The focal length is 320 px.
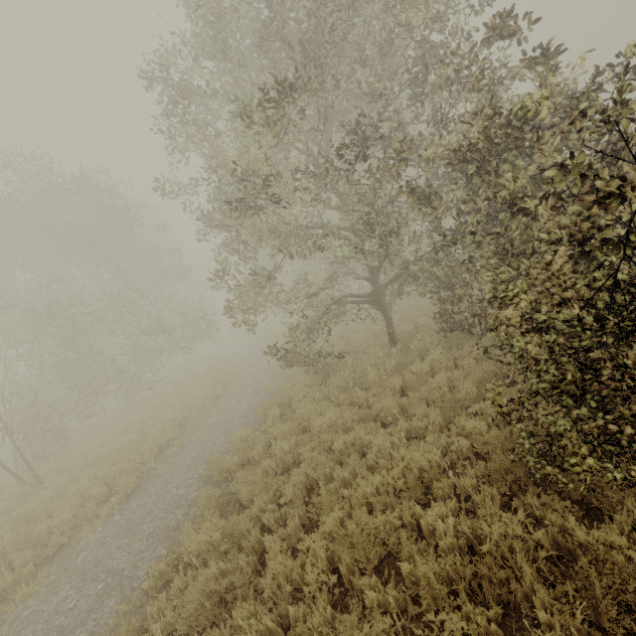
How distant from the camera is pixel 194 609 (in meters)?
4.21

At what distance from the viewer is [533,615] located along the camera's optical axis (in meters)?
3.23

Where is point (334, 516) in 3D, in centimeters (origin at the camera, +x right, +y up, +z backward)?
(25, -305, -489)

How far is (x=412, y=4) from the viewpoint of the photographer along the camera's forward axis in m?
5.91

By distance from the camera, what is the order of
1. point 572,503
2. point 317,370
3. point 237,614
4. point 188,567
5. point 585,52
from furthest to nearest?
1. point 317,370
2. point 188,567
3. point 572,503
4. point 237,614
5. point 585,52

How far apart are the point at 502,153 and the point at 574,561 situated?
17.8 ft

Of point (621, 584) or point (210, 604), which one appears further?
point (210, 604)

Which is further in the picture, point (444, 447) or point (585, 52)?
point (444, 447)

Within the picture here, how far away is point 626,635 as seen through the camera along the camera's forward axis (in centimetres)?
288

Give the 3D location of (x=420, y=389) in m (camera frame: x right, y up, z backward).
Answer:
(2.60, -1.79, -8.02)

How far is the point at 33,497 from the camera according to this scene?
33.6 feet

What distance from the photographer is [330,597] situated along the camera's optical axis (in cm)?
403

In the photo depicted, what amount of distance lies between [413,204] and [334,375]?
645 centimetres

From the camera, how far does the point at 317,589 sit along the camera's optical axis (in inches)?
159

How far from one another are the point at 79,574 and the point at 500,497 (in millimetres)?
8068

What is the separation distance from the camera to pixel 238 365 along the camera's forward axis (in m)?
18.8

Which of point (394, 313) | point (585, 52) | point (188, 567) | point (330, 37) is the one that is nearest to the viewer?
point (585, 52)

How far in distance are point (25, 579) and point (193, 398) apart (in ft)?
26.8

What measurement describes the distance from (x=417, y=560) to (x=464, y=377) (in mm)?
5303

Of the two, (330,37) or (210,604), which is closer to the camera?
(210,604)

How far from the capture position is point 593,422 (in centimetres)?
277

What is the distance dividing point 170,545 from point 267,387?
7213 mm

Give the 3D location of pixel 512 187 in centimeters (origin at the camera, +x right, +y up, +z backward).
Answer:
(163, 110, -268)
